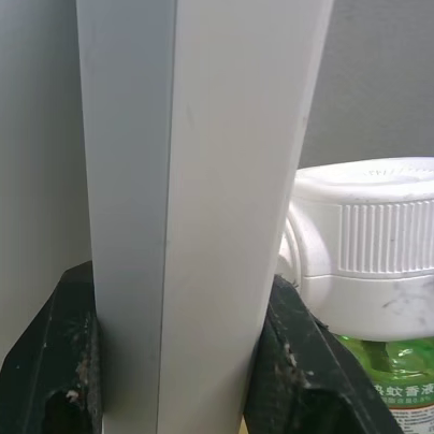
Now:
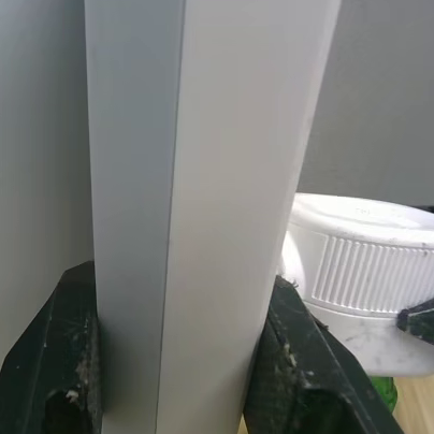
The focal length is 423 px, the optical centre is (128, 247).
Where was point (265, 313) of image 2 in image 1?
[265, 312]
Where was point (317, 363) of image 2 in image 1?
on the gripper
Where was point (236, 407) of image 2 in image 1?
on the gripper
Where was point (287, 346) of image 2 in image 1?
on the gripper
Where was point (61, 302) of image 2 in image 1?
on the gripper
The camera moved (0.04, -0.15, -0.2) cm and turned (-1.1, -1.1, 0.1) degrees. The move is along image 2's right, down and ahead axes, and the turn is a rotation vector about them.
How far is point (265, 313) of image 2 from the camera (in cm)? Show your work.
Match in image 1: (265, 312)
Lens distortion: small
With the camera's turn undone = (265, 312) rotated by (1.1, 1.1, -0.1) degrees = (274, 304)
Shift in x = 274 - 265 = 9 px, too small to triangulate
Depth by eye ≈ 6.7 cm
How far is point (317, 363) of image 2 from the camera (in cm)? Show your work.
Match in image 1: it moves with the camera, so can't triangulate
Depth by eye ≈ 6.0 cm
